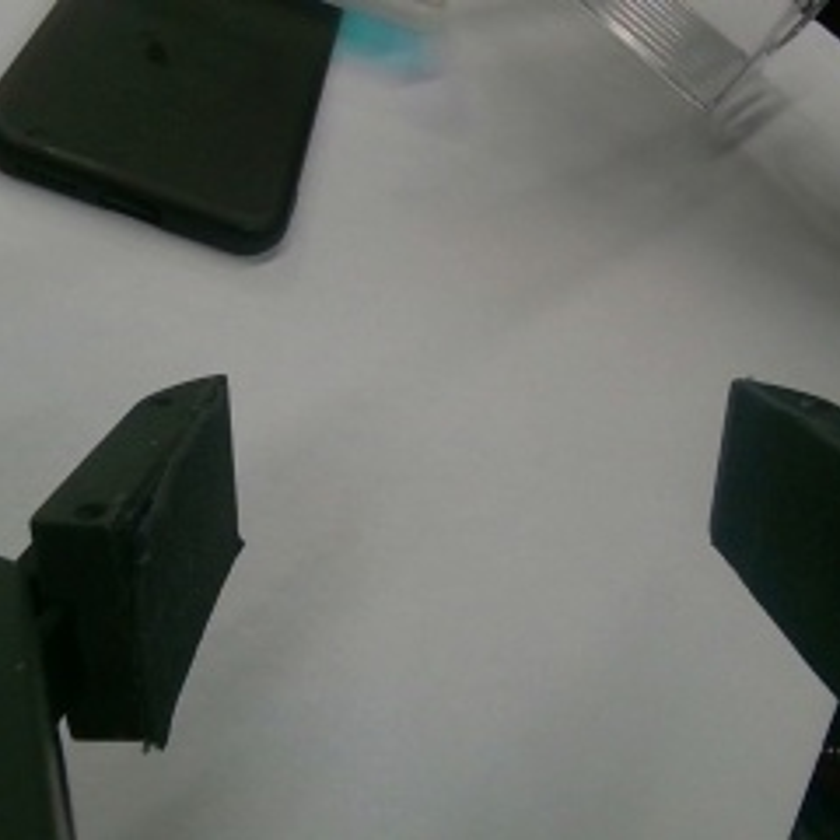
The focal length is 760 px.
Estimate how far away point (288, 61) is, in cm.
23.6
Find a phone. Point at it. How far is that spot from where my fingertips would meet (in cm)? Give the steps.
Where the fingertips would meet: pixel (466, 434), depth ≈ 11.2 cm
Phone: pixel (148, 110), depth ≈ 20.1 cm
Forward = object depth - fingertip depth = 20.1 - 11.2 = 8.9 cm
Right of the fingertips ≈ -7.6 cm
Down from the fingertips ≈ -8.4 cm
Total distance = sqrt(forward^2 + right^2 + down^2) = sqrt(8.9^2 + (-7.6)^2 + (-8.4)^2) = 14.4 cm
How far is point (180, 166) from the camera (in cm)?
19.5
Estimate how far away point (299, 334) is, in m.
0.194
